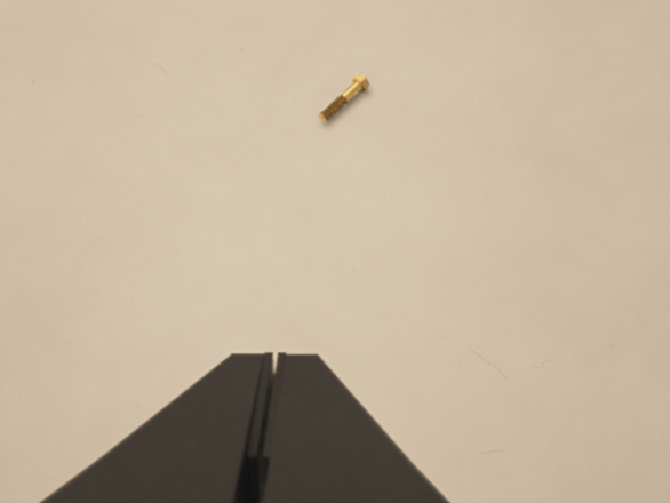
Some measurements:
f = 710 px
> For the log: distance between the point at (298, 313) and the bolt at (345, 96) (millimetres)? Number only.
89
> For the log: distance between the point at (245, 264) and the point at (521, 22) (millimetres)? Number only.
147
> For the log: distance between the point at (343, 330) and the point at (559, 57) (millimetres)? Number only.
136
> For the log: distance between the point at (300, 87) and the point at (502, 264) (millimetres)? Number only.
110
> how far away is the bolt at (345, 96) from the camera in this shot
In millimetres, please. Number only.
270
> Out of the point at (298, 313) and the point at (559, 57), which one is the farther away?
point at (559, 57)
